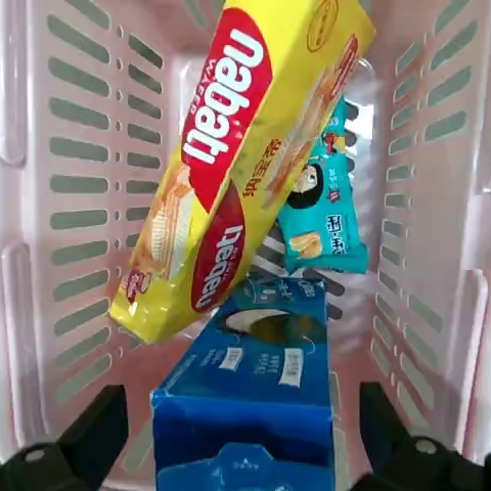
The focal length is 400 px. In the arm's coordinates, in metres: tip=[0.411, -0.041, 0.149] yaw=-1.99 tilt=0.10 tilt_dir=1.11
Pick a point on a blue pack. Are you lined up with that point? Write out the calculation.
Blue pack: pixel (247, 394)
Where the gripper would land: (246, 385)
Offset right in the picture ≈ 0.004 m
Offset up in the picture ≈ 0.010 m (measured parallel to the ground, though from here the point appears below the landing spot)
Picture right, in the arm's axes = (cos(yaw), sin(yaw)) = (cos(-1.99), sin(-1.99)) = (-0.407, -0.913)
Picture up, in the arm's axes = (-sin(yaw), cos(yaw)) = (0.913, -0.407)
Move = offset right × picture right + offset up × picture up = 0.004 × (-0.407, -0.913) + 0.010 × (0.913, -0.407) = (0.008, -0.008) m
Goal = tip + move = (0.411, -0.041) + (0.008, -0.008) = (0.419, -0.049) m
Distance to move = √(0.008² + (-0.008)²) = 0.011 m
Lined up (within 0.02 m)? 0.011 < 0.02, so yes
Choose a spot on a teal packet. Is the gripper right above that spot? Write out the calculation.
Teal packet: pixel (324, 210)
Where the gripper would land: (246, 385)
Offset right in the picture ≈ 0.034 m
Offset up in the picture ≈ 0.067 m
Picture right, in the arm's axes = (cos(yaw), sin(yaw)) = (cos(-1.99), sin(-1.99)) = (-0.407, -0.913)
Picture up, in the arm's axes = (-sin(yaw), cos(yaw)) = (0.913, -0.407)
Move = offset right × picture right + offset up × picture up = 0.034 × (-0.407, -0.913) + 0.067 × (0.913, -0.407) = (0.047, -0.058) m
Goal = tip + move = (0.411, -0.041) + (0.047, -0.058) = (0.458, -0.099) m
Distance to move = √(0.047² + (-0.058)²) = 0.075 m
Lined up (within 0.02 m)? 0.075 ≥ 0.02, so no
